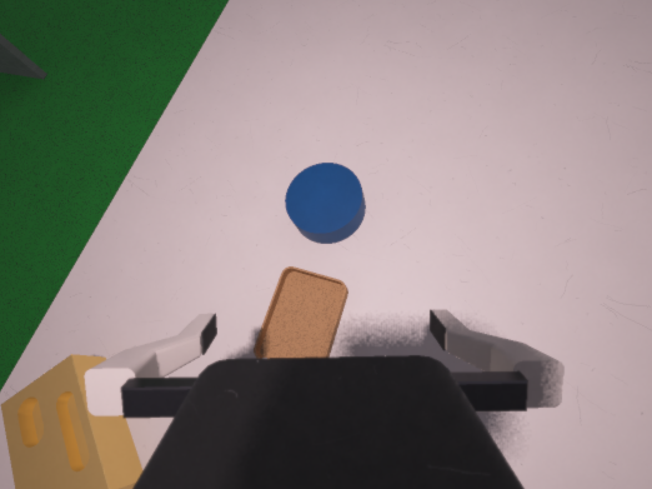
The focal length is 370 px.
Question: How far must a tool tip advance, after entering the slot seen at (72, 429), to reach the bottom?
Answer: 1 cm

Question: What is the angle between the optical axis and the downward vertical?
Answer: 23°

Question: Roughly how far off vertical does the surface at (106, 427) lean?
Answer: 0°

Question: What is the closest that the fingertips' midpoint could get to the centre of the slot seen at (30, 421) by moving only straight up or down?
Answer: 22 cm

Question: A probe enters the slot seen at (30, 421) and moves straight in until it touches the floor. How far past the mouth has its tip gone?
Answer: 1 cm

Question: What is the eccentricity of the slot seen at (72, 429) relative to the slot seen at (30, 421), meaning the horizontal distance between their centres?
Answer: 3 cm

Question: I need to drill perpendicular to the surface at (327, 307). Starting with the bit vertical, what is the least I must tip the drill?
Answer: 0°

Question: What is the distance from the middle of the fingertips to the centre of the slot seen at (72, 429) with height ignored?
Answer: 18 cm

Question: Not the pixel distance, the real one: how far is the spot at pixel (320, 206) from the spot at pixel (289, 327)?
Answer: 9 cm

